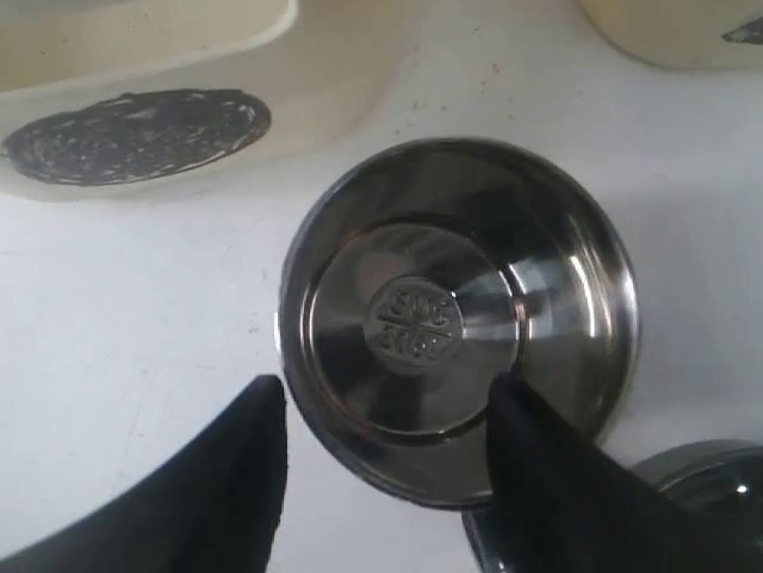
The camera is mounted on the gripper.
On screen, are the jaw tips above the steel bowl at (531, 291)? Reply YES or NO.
NO
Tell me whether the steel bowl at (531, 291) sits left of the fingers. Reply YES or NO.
NO
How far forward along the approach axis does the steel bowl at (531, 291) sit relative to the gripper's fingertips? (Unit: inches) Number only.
2.2
